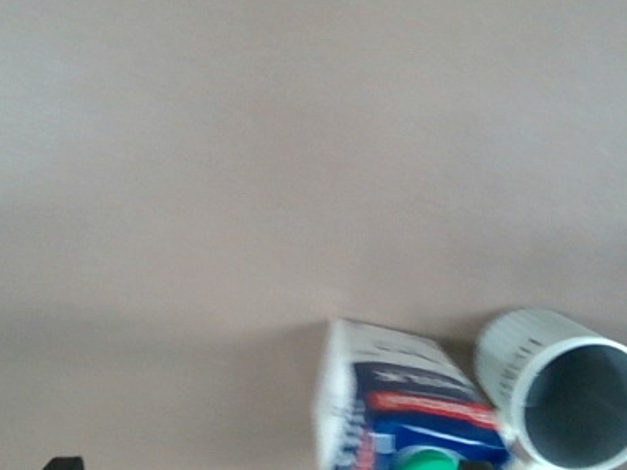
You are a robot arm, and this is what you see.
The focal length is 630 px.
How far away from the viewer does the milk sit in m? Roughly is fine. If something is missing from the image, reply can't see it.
About 0.26 meters from the camera.
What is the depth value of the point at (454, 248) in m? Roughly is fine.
0.44 meters or so.
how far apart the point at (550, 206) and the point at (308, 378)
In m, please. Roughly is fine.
I'd say 0.21 meters.
